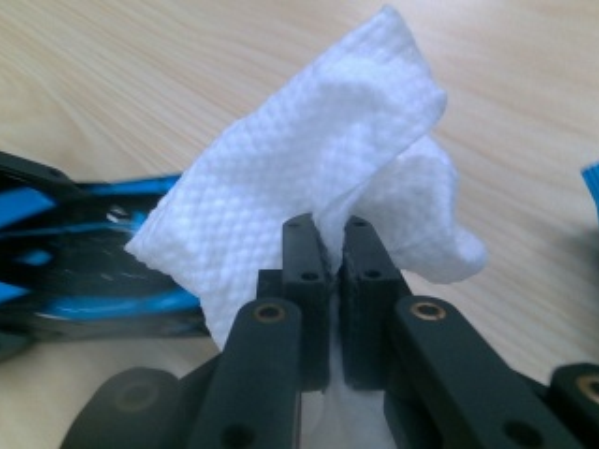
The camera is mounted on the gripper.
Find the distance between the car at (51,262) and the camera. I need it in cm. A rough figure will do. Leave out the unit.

15

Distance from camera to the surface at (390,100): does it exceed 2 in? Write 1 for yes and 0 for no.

1

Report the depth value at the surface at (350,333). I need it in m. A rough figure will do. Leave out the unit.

0.08

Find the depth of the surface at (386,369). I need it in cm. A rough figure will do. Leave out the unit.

7

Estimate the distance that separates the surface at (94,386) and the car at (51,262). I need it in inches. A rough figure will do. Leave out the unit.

2

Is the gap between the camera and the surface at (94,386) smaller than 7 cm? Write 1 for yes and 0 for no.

0

